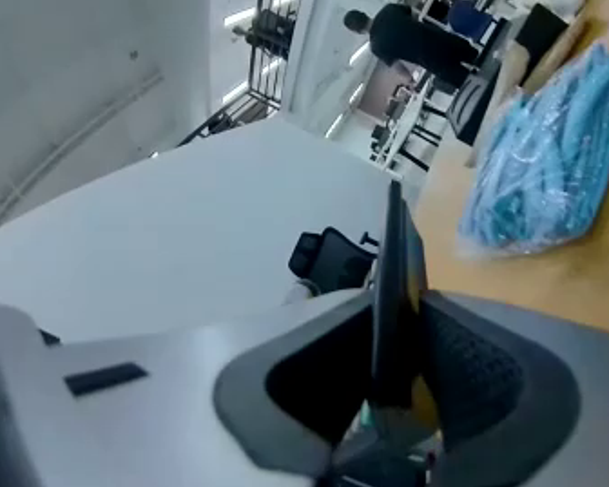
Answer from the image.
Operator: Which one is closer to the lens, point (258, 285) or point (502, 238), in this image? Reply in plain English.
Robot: Looking at point (258, 285) and point (502, 238), the camera sits closer to point (502, 238).
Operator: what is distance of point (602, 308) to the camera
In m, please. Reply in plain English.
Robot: As far as I can tell, point (602, 308) is 0.13 m from the camera.
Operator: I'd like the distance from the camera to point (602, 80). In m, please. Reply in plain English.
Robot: Point (602, 80) has a depth from the camera of 0.12 m.
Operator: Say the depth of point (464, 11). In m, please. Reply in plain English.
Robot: The distance between the lens and point (464, 11) is 1.82 m.
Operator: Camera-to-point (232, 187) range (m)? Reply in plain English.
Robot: Measured from the camera, point (232, 187) is 2.40 m away.
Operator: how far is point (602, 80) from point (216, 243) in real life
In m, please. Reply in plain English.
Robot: The Euclidean distance from point (216, 243) to point (602, 80) measures 2.27 m.
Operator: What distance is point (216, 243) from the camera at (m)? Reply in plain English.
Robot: Looking through the camera, point (216, 243) is about 2.19 m away.
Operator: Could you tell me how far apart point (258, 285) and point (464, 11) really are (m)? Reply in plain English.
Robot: Going straight from point (258, 285) to point (464, 11) covers 3.31 m.
